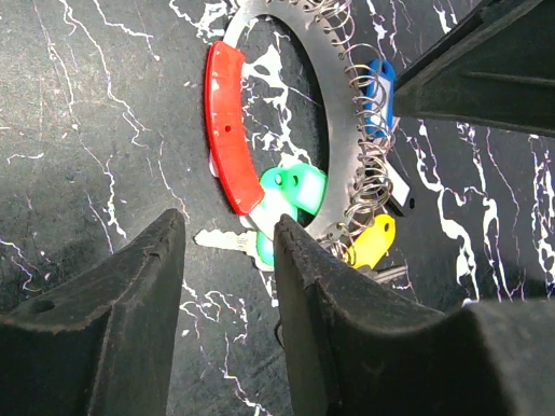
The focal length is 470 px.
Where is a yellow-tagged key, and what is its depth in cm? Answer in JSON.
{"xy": [374, 241], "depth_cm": 26.1}
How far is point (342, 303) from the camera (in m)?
0.075
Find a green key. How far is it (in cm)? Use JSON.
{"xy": [304, 182], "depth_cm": 23.6}
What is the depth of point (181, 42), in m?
0.212
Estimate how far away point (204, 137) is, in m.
0.216
